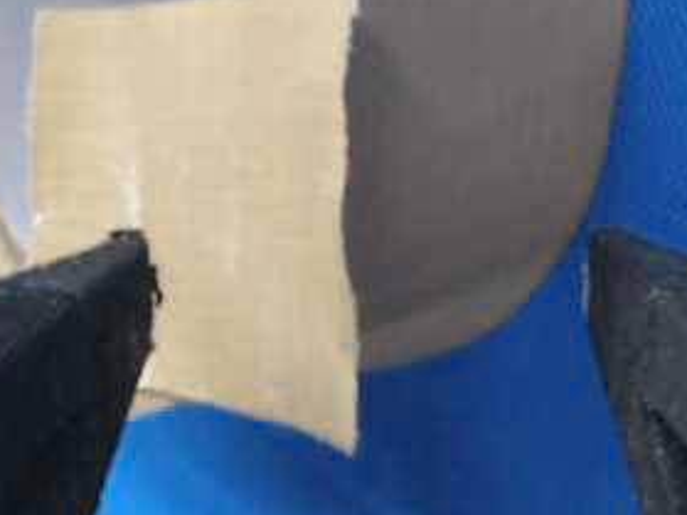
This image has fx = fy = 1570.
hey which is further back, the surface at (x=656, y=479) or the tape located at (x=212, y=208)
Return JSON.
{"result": "tape located at (x=212, y=208)"}
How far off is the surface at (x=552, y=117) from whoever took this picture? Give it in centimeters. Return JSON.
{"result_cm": 19}
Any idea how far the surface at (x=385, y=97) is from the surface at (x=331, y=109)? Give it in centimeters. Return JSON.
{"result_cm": 1}
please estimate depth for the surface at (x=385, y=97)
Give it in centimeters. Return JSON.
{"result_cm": 17}
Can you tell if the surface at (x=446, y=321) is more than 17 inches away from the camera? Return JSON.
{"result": false}
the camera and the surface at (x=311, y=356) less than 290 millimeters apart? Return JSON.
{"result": true}
